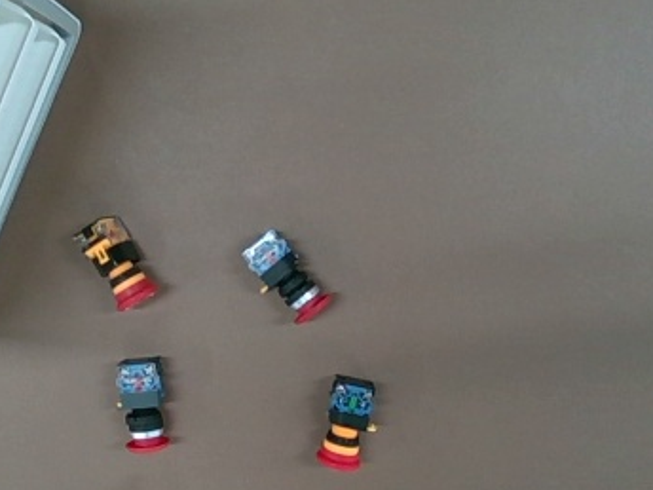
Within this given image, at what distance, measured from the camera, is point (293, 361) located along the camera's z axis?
0.63 meters

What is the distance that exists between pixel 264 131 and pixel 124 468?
1.048 feet

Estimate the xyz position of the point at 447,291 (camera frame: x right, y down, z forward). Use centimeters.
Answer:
(10.1, 4.0, 63.5)

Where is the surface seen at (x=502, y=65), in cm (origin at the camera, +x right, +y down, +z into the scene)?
(14.1, -14.5, 62.4)

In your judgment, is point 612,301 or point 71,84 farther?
point 612,301

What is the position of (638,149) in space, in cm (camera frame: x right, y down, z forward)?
(25.5, -7.8, 63.6)

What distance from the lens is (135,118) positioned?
61.0 cm

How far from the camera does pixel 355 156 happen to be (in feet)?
2.04

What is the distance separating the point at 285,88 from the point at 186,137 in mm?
91

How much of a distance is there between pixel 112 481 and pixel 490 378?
1.132 ft

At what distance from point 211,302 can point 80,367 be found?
130 mm

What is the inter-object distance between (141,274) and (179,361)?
0.09 meters

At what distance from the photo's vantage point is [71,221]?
61.3cm

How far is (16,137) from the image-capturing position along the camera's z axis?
1.878ft

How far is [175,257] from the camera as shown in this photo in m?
0.62

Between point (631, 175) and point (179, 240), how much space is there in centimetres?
38.0

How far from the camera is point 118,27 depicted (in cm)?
60.4

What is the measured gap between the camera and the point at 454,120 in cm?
62.5

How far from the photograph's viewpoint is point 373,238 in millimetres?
628
